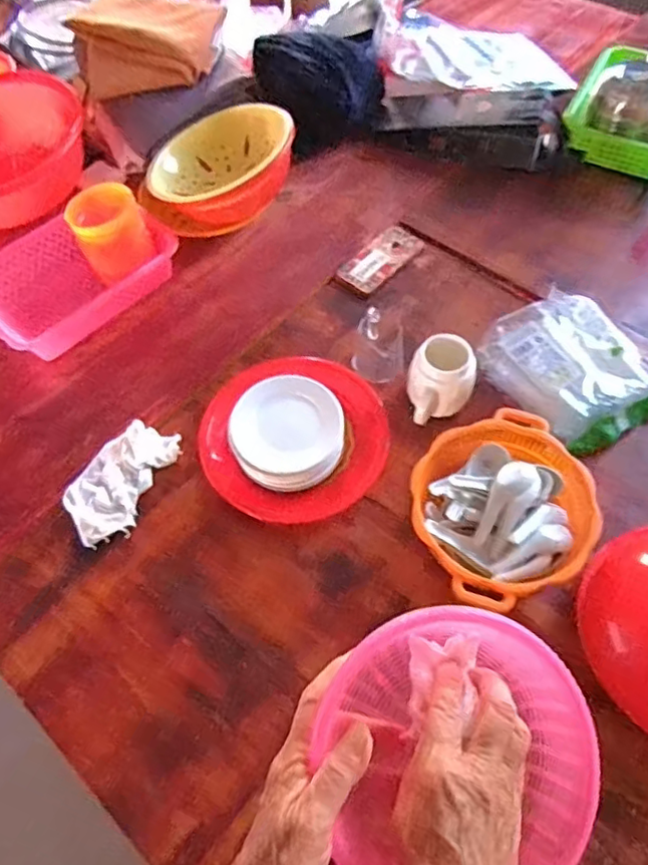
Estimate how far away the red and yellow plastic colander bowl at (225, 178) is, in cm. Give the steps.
Edge pixels: (146, 170), (288, 170)
Real span: about 24.9 cm
Apparent span = 288 - 146 = 142 px
Focal length: about 620 px
Distance from the camera = focal length * real span / apparent span = 620 * 24.9 / 142 = 108.7 cm
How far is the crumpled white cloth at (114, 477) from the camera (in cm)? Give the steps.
Edge pixels: (180, 435), (82, 545)
Real span: about 20.5 cm
Apparent span = sqrt((180 - 82)^2 + (545 - 435)^2) = 147 px
Distance from the camera = focal length * real span / apparent span = 620 * 20.5 / 147 = 86.5 cm
